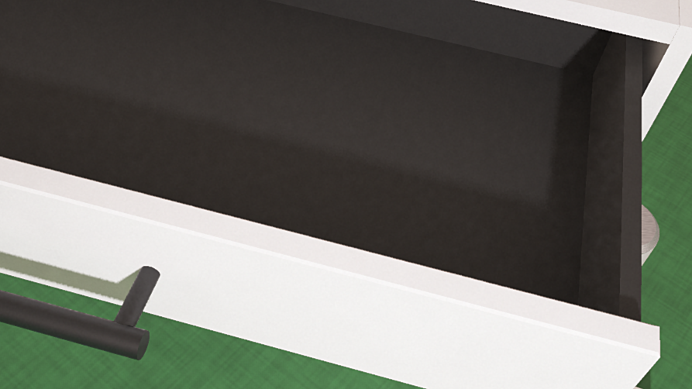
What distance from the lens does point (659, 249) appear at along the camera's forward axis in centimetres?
69.9

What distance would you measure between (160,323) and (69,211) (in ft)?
1.13

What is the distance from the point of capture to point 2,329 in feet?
1.95

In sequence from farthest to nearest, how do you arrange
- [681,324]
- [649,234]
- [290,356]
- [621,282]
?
1. [681,324]
2. [290,356]
3. [649,234]
4. [621,282]

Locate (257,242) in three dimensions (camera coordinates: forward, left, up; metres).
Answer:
(0.271, 0.031, -0.017)

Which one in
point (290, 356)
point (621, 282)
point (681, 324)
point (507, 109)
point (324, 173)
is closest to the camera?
point (621, 282)

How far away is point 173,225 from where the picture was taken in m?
0.27

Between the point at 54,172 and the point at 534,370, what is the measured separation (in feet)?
0.62

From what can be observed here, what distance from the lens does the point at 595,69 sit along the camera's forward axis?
441mm

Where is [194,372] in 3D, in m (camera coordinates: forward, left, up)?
(0.585, 0.114, -0.135)

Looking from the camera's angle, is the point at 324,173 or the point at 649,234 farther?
the point at 649,234

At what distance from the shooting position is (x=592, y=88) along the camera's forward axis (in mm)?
437

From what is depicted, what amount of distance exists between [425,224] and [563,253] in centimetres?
6.6

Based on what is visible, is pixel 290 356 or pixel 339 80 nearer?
pixel 339 80

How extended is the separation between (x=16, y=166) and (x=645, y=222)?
421mm

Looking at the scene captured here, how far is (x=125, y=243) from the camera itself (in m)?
0.29

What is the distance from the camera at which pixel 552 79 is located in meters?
0.44

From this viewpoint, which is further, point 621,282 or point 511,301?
point 621,282

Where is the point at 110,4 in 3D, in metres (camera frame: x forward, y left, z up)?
(0.447, 0.136, 0.110)

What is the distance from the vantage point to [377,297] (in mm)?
272

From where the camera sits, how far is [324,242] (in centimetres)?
27.3

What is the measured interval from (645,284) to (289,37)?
1.345 ft

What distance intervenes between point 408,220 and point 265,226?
10.8cm
